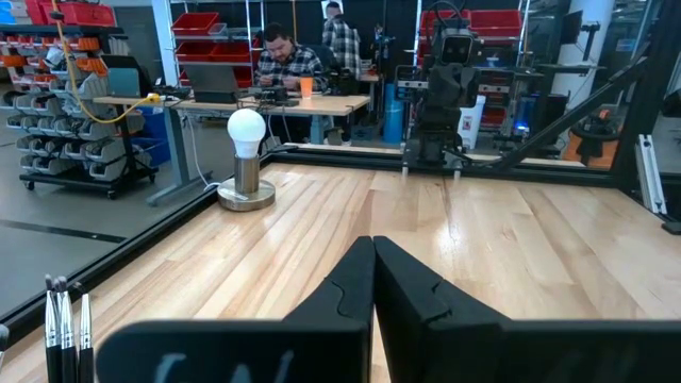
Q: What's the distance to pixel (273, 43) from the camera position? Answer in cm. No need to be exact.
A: 251 centimetres
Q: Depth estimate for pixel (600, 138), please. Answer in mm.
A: 2720 millimetres
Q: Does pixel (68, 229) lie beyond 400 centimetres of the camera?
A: no
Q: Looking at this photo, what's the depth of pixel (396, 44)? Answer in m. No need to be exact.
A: 3.58 metres
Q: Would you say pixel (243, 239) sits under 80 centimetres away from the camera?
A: yes
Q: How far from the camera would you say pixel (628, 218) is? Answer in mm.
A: 547 millimetres
